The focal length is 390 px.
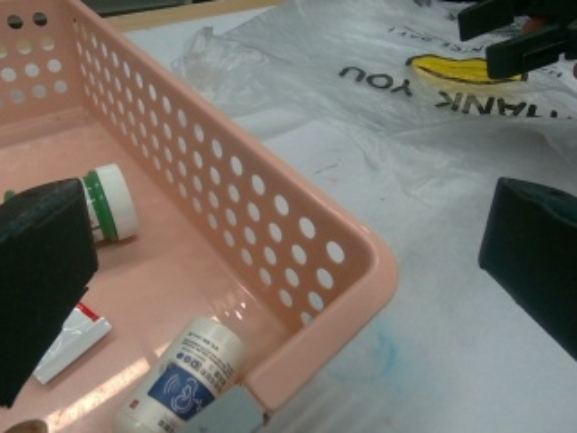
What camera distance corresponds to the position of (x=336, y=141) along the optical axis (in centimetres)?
31.8

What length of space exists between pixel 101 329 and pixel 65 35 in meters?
0.209

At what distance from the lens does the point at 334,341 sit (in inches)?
4.15

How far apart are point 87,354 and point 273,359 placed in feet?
0.379

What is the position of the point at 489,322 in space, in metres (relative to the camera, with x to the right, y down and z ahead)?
(0.110, 0.058, 0.218)

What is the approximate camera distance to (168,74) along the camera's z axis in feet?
0.637

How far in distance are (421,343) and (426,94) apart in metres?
0.274

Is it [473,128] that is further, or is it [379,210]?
[473,128]

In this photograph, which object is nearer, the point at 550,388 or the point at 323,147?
the point at 550,388

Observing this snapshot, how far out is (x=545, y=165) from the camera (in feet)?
1.096

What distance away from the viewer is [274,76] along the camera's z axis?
378mm

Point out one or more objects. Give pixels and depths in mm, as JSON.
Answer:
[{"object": "white bottle", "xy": [184, 379], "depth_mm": 139}, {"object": "green-capped jar", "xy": [105, 199], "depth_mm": 190}]

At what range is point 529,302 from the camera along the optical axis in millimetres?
76

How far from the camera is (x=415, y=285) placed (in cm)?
22.9

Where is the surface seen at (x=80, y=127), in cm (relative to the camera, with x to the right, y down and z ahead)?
(-15.5, -6.6, 28.3)

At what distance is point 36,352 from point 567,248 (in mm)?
90

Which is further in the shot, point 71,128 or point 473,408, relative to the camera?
point 71,128

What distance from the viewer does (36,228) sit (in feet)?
0.207
